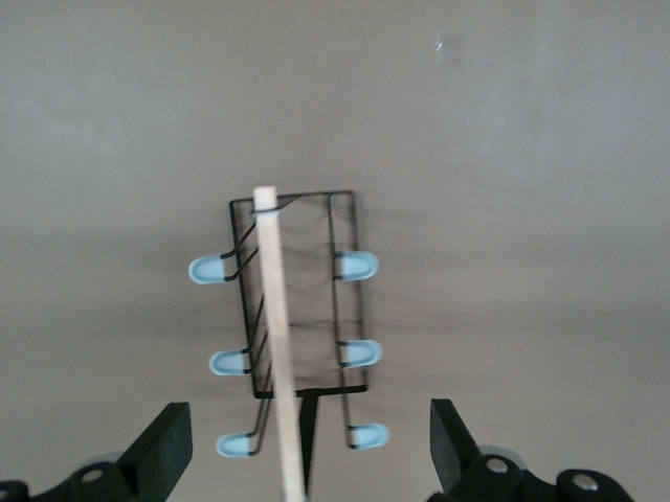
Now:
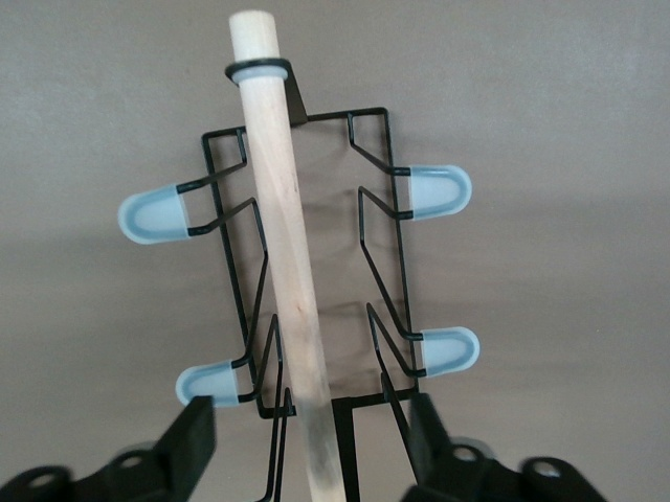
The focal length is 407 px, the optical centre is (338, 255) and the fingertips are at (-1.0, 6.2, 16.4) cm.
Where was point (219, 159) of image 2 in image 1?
[239, 216]
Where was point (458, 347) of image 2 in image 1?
[366, 352]
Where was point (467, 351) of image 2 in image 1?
[371, 355]
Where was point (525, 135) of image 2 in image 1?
[449, 212]
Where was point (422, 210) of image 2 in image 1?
[348, 275]
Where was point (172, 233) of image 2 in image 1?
[216, 279]
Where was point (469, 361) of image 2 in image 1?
[372, 360]
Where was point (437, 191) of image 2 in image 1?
[356, 266]
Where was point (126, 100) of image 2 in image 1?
[179, 174]
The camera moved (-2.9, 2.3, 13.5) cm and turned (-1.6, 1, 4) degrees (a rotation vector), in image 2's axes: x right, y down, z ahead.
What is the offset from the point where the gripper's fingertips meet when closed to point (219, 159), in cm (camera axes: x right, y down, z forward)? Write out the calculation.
Same point in image 1: (239, 216)
Lens distortion: small
With the camera's turn undone = (239, 216) rotated by (1.6, -1, -4) degrees = (228, 212)
Shift in y = 212 - 159 = 53 px
Pixels from centre = 212 - 255 = -43 px
Depth = (focal length * move down - pixels from centre * move ahead) / shift = (407 * 2.3 - (-43) * 13.5) / 53 = (936.1 - (-580.5)) / 53 = 1516.6 / 53 = 28.6 cm
Right of the camera = (x - centre x) * depth / focal length = (219 - 338) * 28.6 / 407 = -8.4 cm
Down from the camera = (y - centre y) * depth / focal length = (159 - 255) * 28.6 / 407 = -6.7 cm
Offset = (right, down, depth) - fingertips = (-8.4, -6.7, 28.6) - (-1.0, 6.2, 16.4) = (-7.4, -12.9, 12.2) cm
Between the fingers? no
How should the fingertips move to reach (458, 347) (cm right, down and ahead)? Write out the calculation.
Same point in image 1: (366, 352)
Lens distortion: small
With the camera's turn undone = (366, 352) rotated by (1.6, -1, -4) degrees = (365, 338)
Shift in x = 365 - 458 = -93 px
Pixels from centre = 365 - 338 = 27 px
Depth = (focal length * move right - pixels from centre * move ahead) / shift = (407 * (-2.9) - 27 * 13.5) / (-93) = (-1180.3 - 364.5) / (-93) = -1544.8 / (-93) = 16.6 cm
Right of the camera = (x - centre x) * depth / focal length = (458 - 338) * 16.6 / 407 = 4.9 cm
Down from the camera = (y - centre y) * depth / focal length = (347 - 255) * 16.6 / 407 = 3.8 cm
Offset = (right, down, depth) - fingertips = (4.9, 3.8, 16.6) - (-1.0, 6.2, 16.4) = (5.9, -2.4, 0.2) cm
Between the fingers? no
